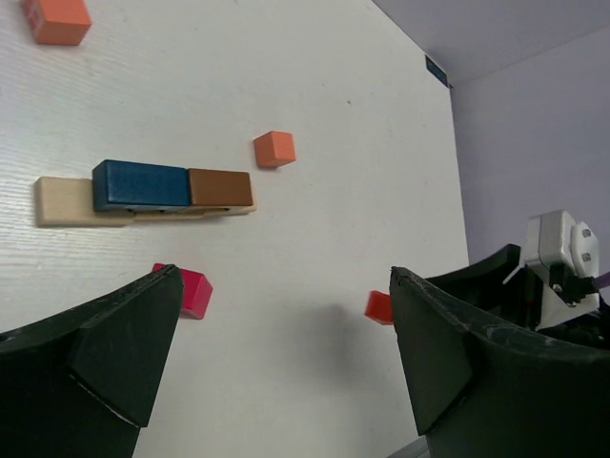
Input: Could the gripper sweep through the whole left half of the photo and hit the blue block seen at <136, 186>?
Output: yes
Input: From the viewpoint of someone looking back toward the camera, is the blue block seen at <136, 186> on their left or right?
Output: right
Input: If the gripper closed right now aiming at the pale tan block seen at <64, 199>, on which side of the pale tan block seen at <64, 199>, from the camera's view, would the gripper close, right or left?
Output: right
Input: If a laser dot intended for the red block seen at <197, 288> fell on the red-orange block seen at <58, 21>, would the dot be off to the right or left of where it should be?
Output: left
